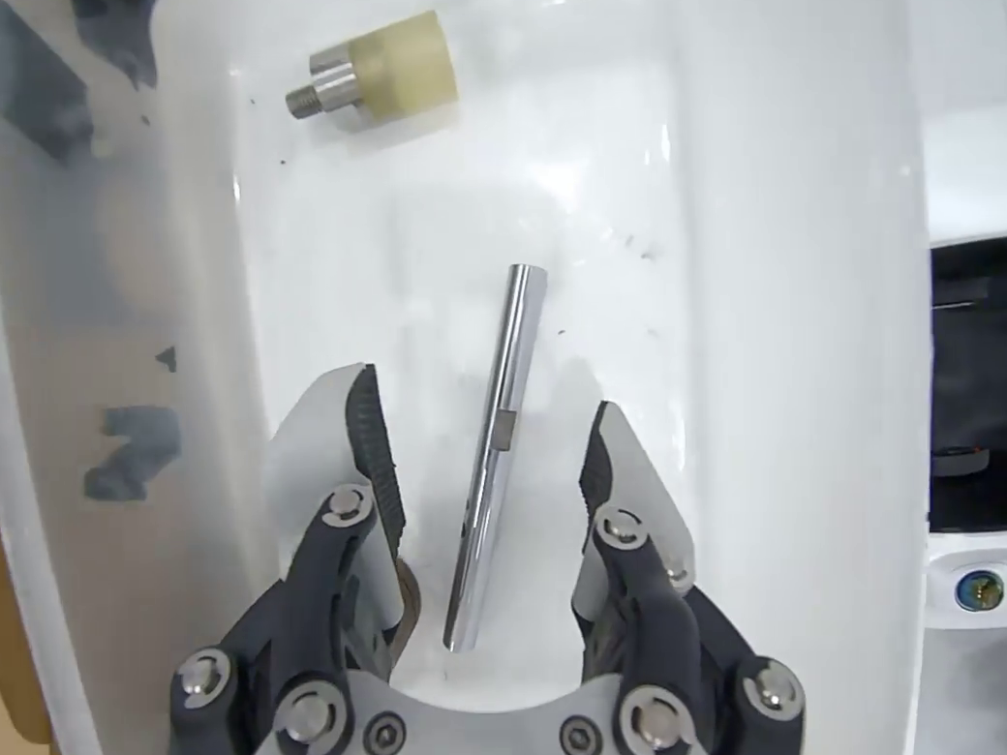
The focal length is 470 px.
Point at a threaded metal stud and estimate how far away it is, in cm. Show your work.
Location: (381, 78)
Edge pixels: (289, 110), (450, 53)
Apparent span = sqrt((450 - 289)^2 + (110 - 53)^2) = 171 px
Real span: about 6.1 cm
Depth = focal length * real span / apparent span = 470 * 6.1 / 171 = 16.8 cm
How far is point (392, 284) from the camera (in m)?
0.18
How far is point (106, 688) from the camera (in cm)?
12.4
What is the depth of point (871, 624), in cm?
17.1
